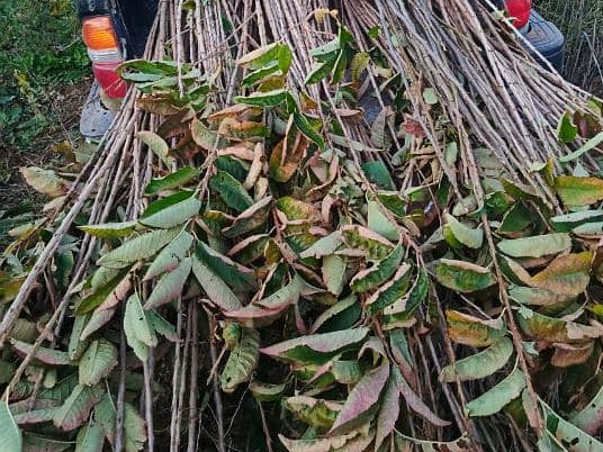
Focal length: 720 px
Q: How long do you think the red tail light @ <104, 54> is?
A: 1.0 feet
